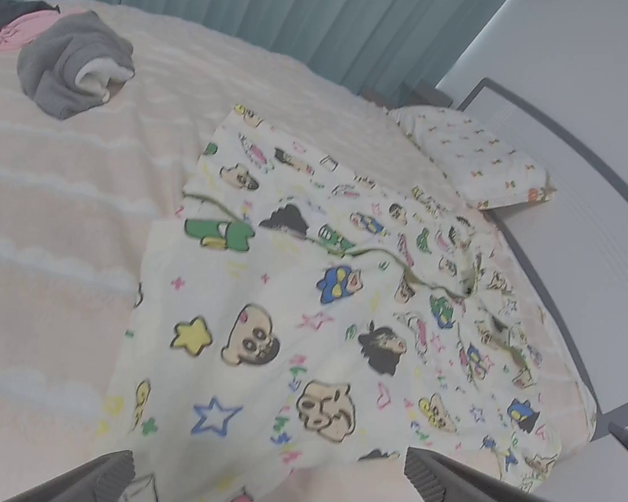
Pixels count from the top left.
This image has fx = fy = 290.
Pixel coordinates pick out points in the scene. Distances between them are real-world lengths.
* **pixel (209, 303) → pixel (148, 468) length:** 0.10 m
* **pixel (139, 161) → pixel (475, 161) length:** 1.03 m
* **pixel (153, 330) → pixel (312, 88) length:** 0.92 m
* **pixel (209, 303) observed depth:** 0.16 m
* **greater camera distance (pixel (153, 330), pixel (478, 410)):** Pixel (478, 410)
* **camera-to-pixel (312, 88) distance:** 0.87 m
